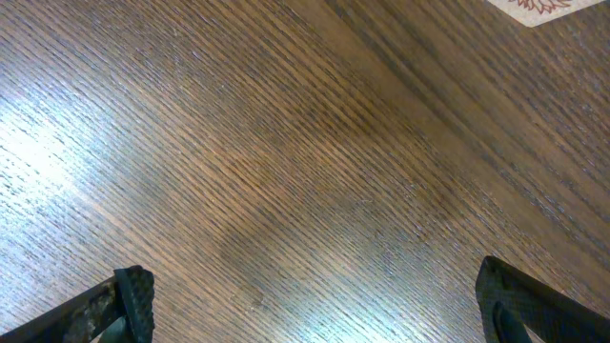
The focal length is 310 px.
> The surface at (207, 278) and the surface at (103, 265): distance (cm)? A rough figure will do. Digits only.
4
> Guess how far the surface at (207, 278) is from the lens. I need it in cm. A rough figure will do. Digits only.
12
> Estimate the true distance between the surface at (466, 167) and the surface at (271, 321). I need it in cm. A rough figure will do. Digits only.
9
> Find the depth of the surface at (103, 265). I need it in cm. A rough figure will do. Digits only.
12
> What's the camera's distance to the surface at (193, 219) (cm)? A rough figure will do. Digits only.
12
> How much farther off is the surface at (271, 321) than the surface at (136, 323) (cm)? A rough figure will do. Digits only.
4
